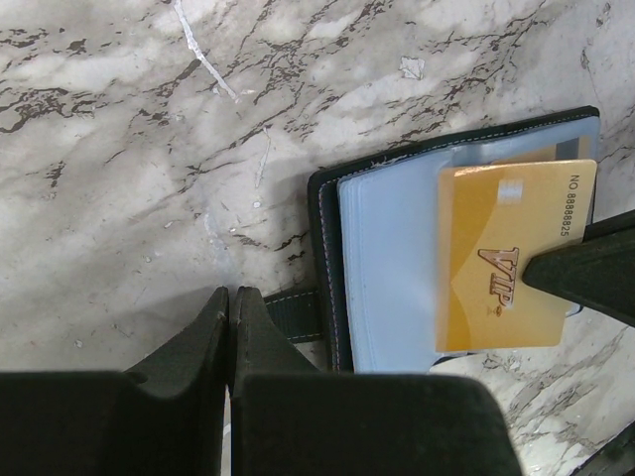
The side-to-side move that centers the gripper on the yellow card seen at (506, 248) is 10.9 centimetres right.
Moving straight along its axis, the tool tip reaches the level of the yellow card seen at (506, 248) after 2.7 centimetres.
